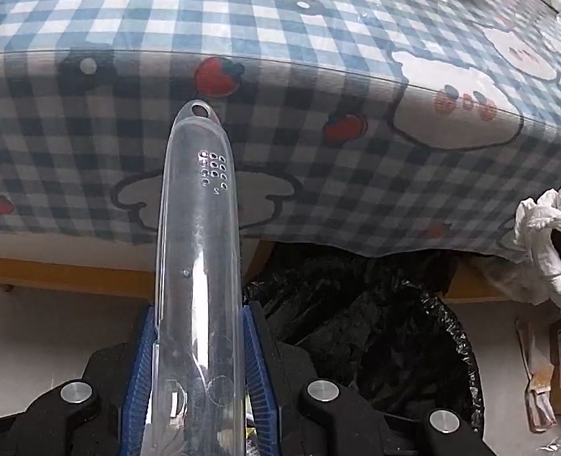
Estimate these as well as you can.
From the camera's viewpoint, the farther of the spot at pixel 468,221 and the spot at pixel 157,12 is the spot at pixel 468,221.
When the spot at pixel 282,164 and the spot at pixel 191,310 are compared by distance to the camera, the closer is the spot at pixel 191,310.
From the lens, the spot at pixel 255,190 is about 0.269 meters away.
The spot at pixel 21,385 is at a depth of 0.452 meters.
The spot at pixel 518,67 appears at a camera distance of 0.280 meters.
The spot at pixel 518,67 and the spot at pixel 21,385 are 0.689 meters apart.
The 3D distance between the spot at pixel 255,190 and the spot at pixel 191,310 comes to 0.157 meters.
